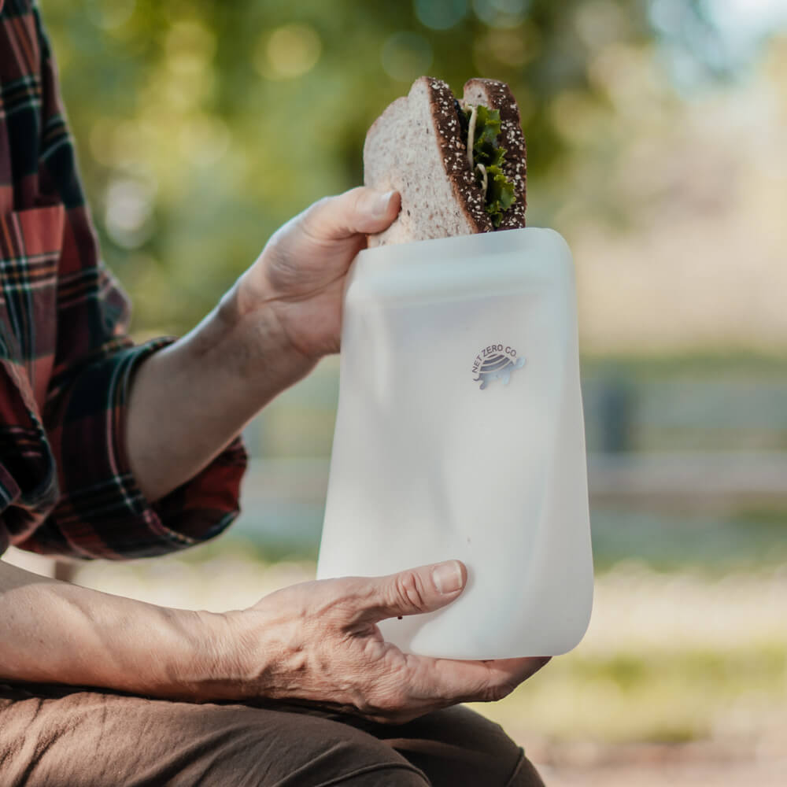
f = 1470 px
The range from the camera to the sandwich is 778 mm.
The camera sees the spot at pixel [400, 504] at a depth of 759 mm.
The range from the camera to the silicone food bag at [465, 441] is 743 mm.
For the spot at pixel [365, 471] versus the spot at pixel [228, 450], the deeper object is the spot at pixel [228, 450].
